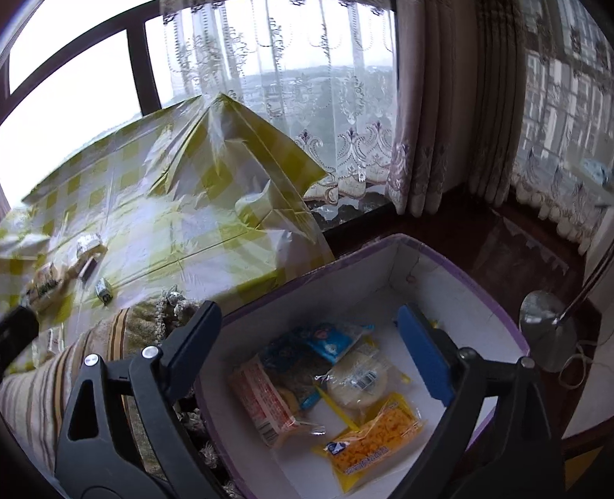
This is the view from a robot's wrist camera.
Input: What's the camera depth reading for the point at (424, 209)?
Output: about 1159 mm
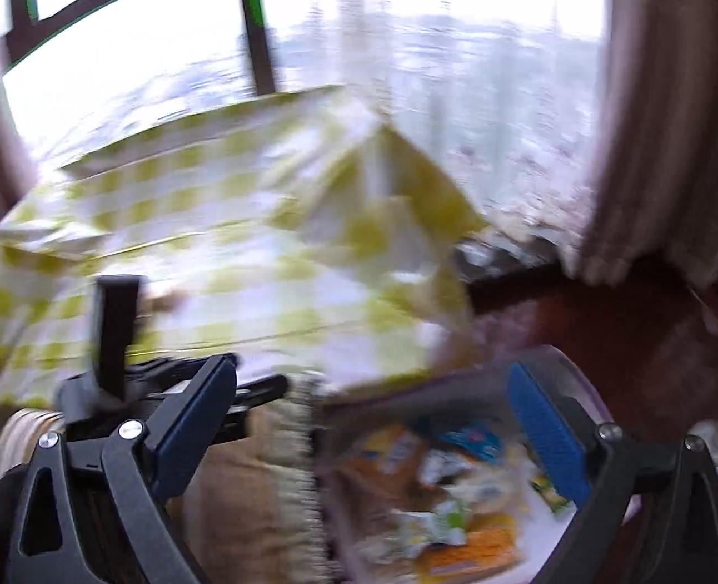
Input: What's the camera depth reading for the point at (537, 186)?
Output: about 987 mm
